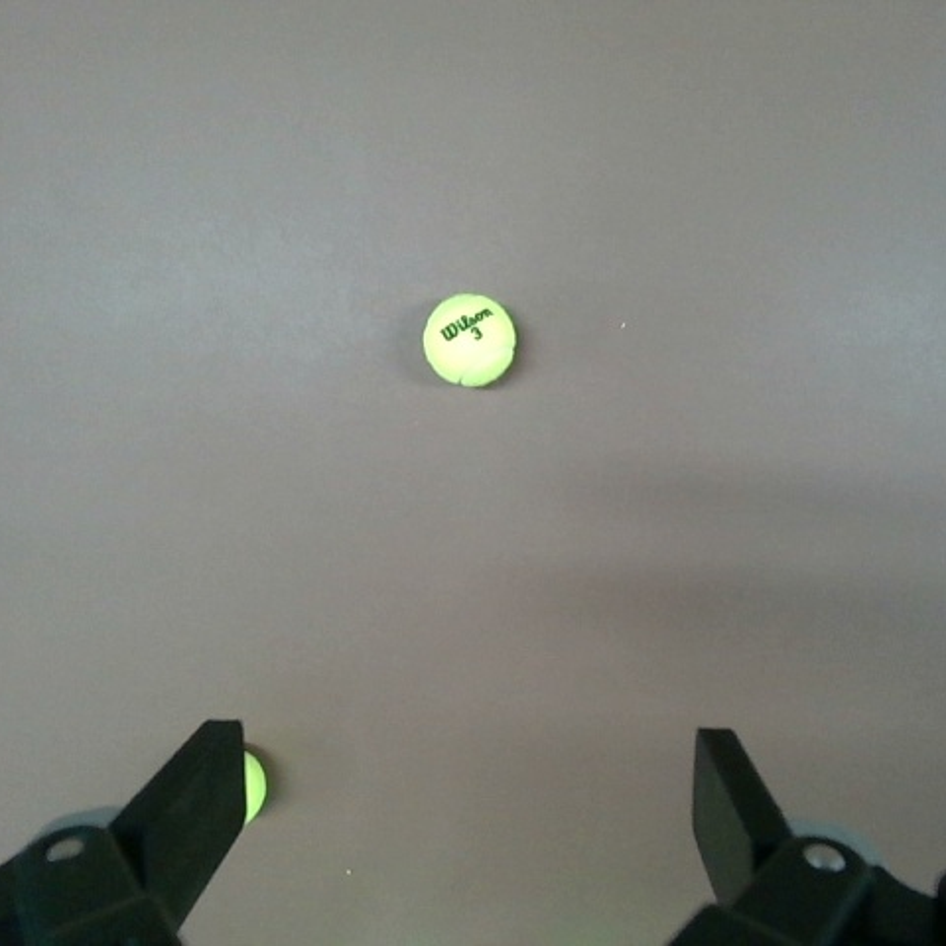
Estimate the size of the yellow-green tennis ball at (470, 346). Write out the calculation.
Actual size ≈ 6.6 cm
Edges: (470, 294), (470, 385)
Apparent size = 385 - 294 = 91 px
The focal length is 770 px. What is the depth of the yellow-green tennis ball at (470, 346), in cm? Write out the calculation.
Distance = focal length * actual size / apparent size = 770 * 6.6 / 91 = 55.8 cm
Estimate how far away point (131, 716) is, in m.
0.656
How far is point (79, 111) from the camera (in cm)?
58.6
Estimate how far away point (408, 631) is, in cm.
64.8
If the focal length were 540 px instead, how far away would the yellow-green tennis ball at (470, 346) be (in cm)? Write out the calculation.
Distance = focal length * actual size / apparent size = 540 * 6.6 / 91 = 39.2 cm
